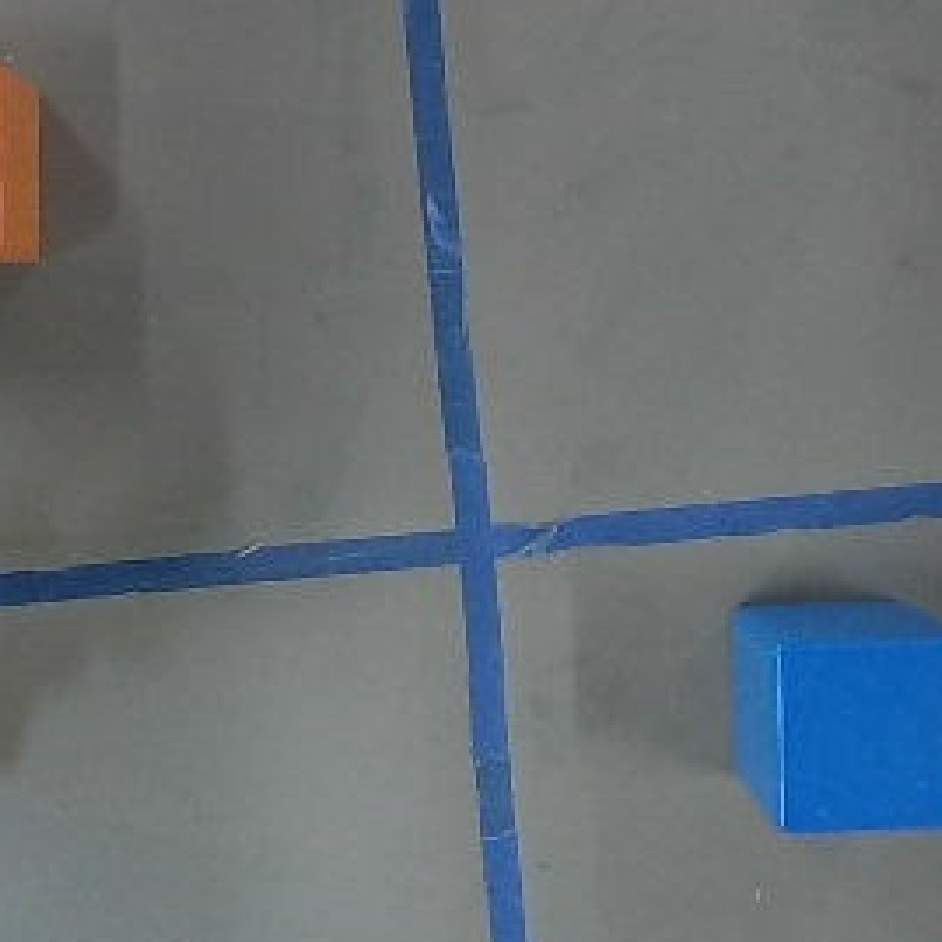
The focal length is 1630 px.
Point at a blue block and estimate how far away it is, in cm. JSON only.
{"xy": [849, 688], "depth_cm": 40.6}
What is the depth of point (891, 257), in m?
0.444
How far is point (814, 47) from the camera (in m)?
0.439
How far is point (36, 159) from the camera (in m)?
0.444
